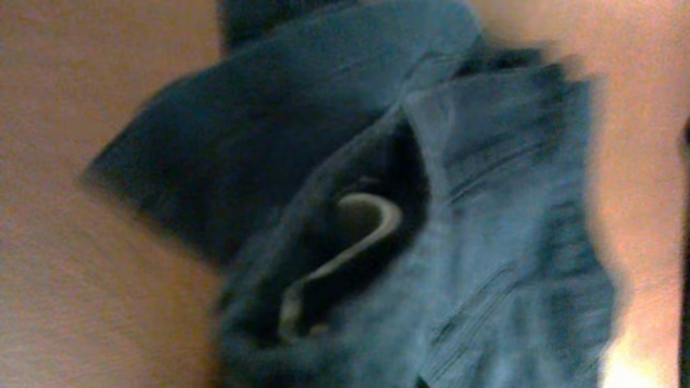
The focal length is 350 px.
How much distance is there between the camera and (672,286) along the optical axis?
0.377 meters

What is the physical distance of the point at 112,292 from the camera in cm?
11.9

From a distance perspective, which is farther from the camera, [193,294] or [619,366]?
[619,366]

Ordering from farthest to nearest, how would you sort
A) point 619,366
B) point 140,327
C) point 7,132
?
point 619,366 → point 140,327 → point 7,132

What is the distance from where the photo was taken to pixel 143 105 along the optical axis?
0.119 m

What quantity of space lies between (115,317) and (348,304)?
90 millimetres

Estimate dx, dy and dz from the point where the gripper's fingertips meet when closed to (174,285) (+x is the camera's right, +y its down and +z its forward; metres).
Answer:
(-0.062, -0.001, 0.031)

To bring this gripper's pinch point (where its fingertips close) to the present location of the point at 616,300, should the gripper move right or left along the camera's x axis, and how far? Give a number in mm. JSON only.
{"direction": "right", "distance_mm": 243}

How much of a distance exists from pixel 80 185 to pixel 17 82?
3.4 centimetres

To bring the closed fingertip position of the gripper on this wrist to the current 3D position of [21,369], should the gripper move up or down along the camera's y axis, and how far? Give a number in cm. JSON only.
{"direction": "down", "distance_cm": 2.1}

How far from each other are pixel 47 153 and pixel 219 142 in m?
0.052

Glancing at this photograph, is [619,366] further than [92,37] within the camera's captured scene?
Yes

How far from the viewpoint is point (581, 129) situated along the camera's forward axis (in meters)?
0.265

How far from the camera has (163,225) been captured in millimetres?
124

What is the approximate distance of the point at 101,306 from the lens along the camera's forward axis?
118 millimetres

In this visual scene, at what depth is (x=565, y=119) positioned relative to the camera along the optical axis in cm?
25.4

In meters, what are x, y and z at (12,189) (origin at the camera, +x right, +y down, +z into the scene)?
(-0.101, -0.002, 0.104)

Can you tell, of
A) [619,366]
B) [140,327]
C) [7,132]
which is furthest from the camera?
[619,366]

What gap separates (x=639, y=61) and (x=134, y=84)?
38.6cm

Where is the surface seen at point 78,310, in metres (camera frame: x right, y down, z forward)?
(-0.089, 0.039, 0.115)

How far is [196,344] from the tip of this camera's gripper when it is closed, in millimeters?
71

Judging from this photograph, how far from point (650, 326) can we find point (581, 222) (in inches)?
7.32

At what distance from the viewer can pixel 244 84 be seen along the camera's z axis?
13.5cm

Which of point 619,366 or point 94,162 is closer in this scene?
point 94,162

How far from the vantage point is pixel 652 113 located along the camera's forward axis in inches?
12.81

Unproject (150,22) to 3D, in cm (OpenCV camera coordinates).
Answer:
(-6.8, -5.9, 11.9)

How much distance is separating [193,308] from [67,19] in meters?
0.104
